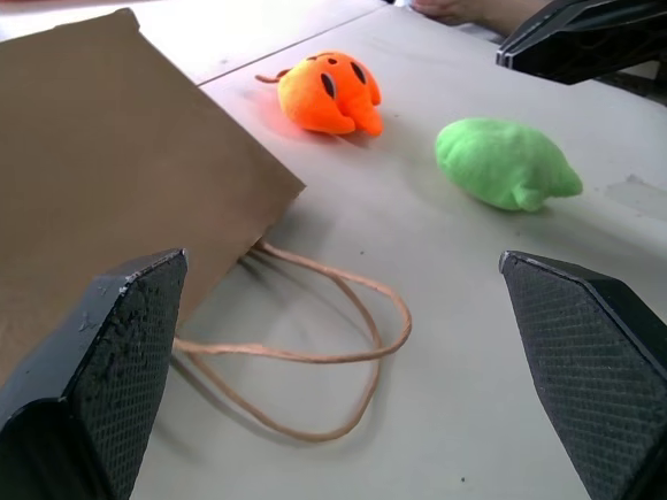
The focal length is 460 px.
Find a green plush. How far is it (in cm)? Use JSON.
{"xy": [503, 164], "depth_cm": 29.9}
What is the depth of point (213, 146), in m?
0.261
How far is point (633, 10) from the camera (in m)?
0.167
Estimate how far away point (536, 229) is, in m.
0.321
